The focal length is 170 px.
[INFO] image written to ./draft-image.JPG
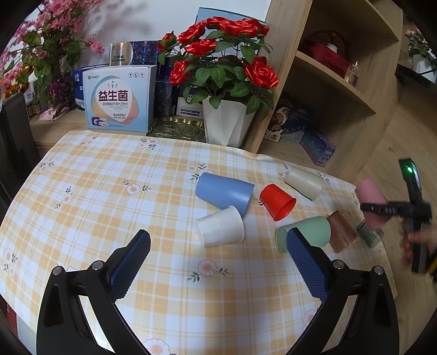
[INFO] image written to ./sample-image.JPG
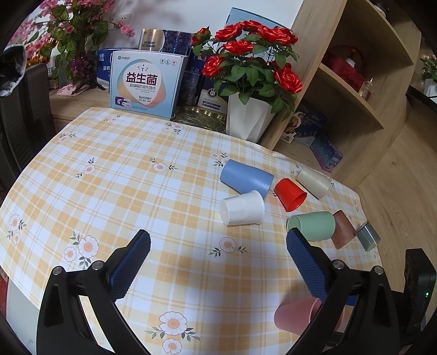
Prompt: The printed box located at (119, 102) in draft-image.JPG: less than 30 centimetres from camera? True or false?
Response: false

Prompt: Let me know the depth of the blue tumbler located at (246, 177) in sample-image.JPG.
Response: 33.4 centimetres

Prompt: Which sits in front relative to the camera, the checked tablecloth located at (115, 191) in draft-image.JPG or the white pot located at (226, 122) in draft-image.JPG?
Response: the checked tablecloth

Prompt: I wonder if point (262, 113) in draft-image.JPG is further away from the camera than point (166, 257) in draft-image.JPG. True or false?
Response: true

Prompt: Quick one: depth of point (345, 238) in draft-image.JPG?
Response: 28.6 centimetres

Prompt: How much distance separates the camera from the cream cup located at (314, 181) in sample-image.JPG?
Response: 44.0 centimetres

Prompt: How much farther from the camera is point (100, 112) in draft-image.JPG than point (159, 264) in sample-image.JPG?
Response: 23.5 centimetres

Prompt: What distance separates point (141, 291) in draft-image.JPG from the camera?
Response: 19.1 centimetres

